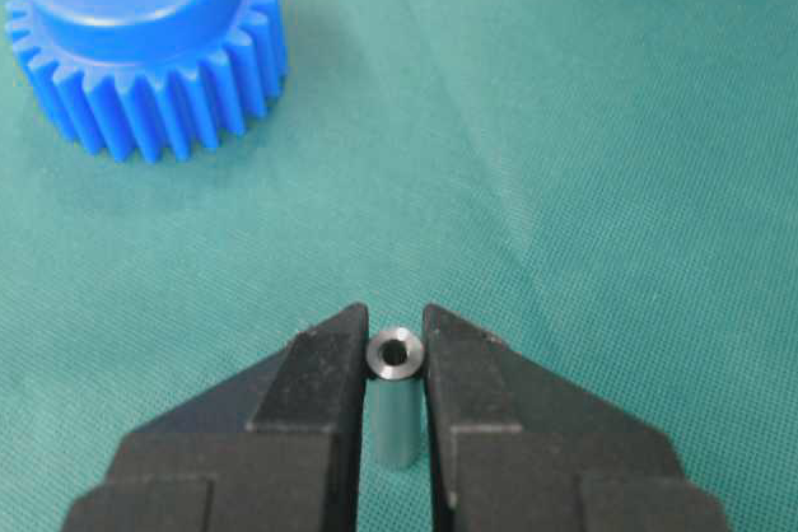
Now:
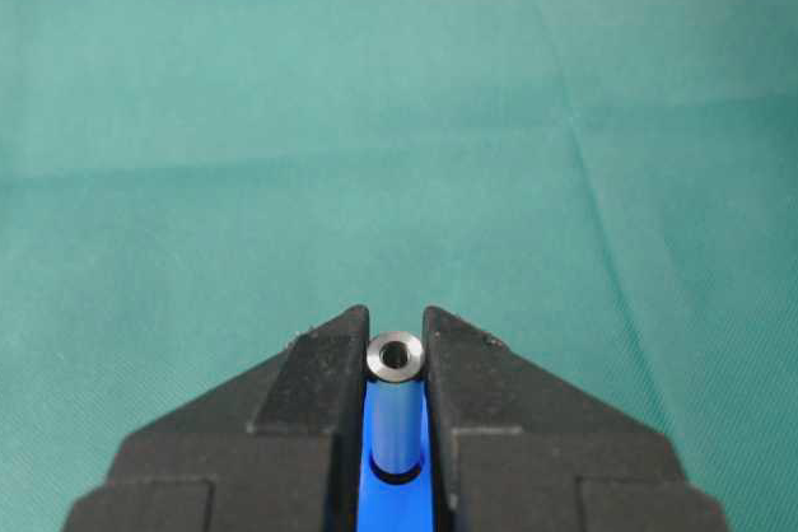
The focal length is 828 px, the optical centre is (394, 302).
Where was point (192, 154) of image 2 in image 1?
out of view
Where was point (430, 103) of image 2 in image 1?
out of view
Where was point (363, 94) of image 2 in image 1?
out of view
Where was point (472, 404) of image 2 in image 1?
on the gripper
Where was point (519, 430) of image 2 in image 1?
on the gripper
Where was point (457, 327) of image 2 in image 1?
on the gripper
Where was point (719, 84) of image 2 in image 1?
out of view
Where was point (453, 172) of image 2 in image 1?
out of view
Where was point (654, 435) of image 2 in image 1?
on the gripper
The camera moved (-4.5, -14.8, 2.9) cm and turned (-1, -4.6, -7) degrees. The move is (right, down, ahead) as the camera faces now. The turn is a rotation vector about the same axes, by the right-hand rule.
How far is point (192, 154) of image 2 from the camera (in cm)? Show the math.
In image 1: out of view, so can't triangulate
Estimated depth ~ 31.3 cm
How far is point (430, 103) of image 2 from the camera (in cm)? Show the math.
In image 1: out of view, so can't triangulate
Estimated depth ~ 32.5 cm
